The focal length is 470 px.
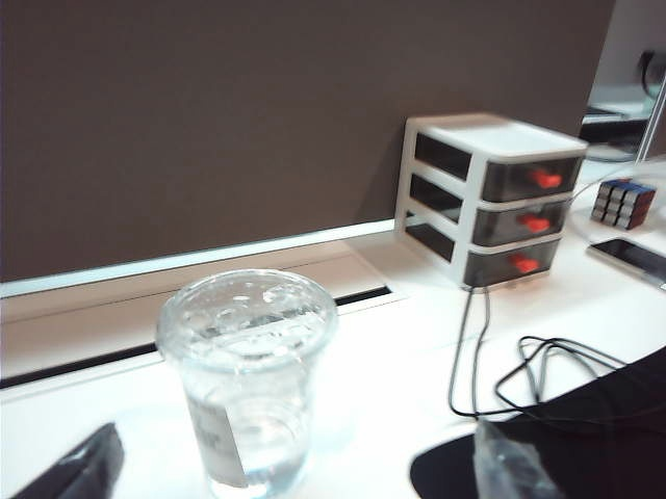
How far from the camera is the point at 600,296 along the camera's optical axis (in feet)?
1.781

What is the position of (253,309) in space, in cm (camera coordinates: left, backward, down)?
(4.9, -26.2, 3.3)

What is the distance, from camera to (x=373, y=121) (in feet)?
1.851

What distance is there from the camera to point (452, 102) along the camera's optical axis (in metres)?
0.601

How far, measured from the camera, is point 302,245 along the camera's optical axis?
619 mm

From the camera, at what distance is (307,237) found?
0.639 meters

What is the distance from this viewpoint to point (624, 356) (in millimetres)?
444

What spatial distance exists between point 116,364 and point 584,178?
900 mm

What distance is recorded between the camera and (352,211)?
2.011ft

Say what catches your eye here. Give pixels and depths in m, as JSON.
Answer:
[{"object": "cup", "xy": [248, 375], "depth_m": 0.224}]

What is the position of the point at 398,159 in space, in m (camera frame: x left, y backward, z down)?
(-0.072, -0.605, -0.117)

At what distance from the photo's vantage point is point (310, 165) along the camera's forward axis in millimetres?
557

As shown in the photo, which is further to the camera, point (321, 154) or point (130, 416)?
point (321, 154)

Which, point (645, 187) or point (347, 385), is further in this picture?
point (645, 187)

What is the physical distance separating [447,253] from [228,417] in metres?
0.368

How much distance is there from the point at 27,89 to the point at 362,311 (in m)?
0.365

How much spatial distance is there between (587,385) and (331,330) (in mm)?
264
